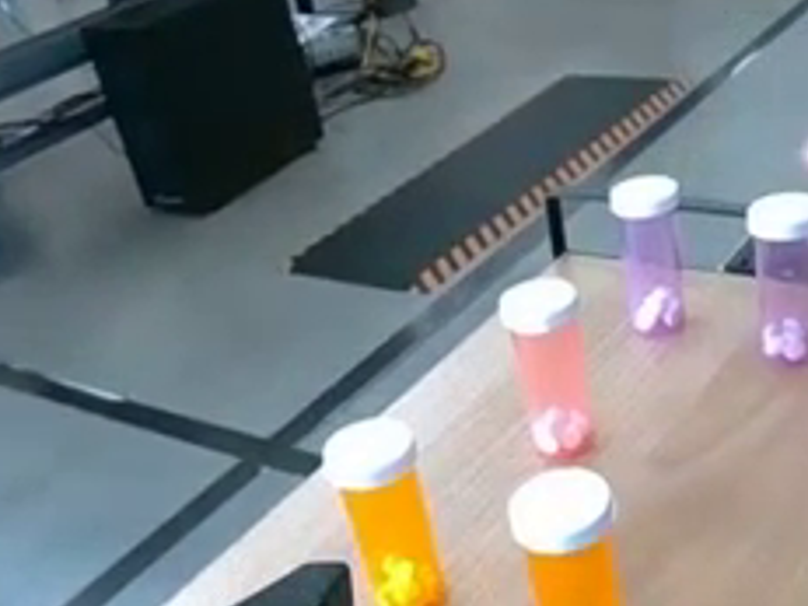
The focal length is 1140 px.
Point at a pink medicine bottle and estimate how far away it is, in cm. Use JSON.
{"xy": [785, 211], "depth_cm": 41.3}
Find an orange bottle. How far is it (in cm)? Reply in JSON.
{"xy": [561, 506], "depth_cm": 28.9}
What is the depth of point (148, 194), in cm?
348.3
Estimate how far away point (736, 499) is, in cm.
37.6
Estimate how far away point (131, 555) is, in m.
2.053
